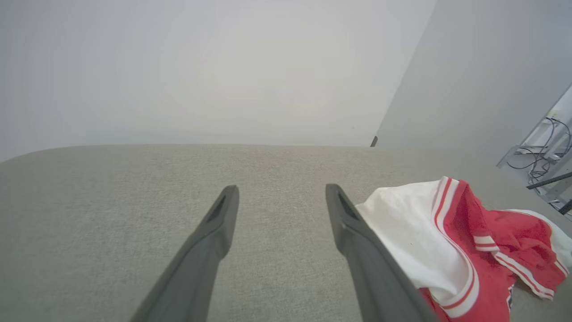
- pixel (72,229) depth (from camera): 23.7 cm.
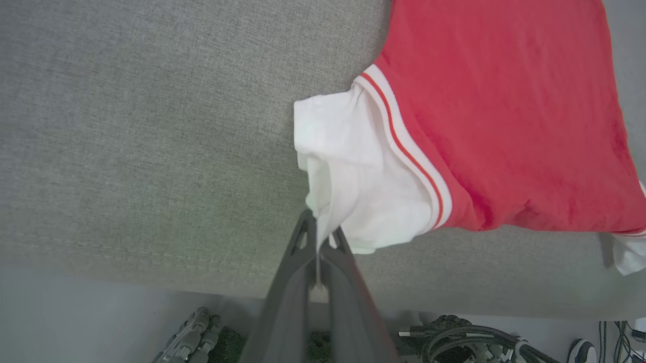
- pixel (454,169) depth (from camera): 17.3 cm.
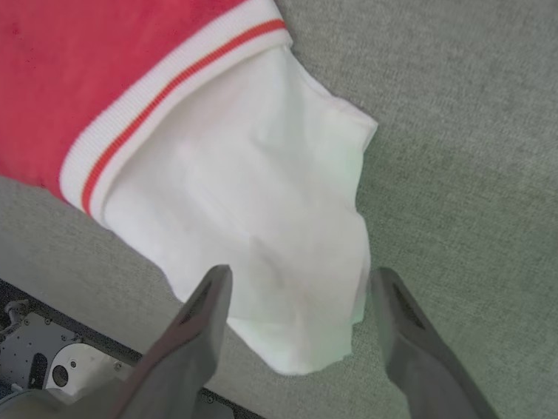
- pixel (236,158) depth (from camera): 14.1 cm.
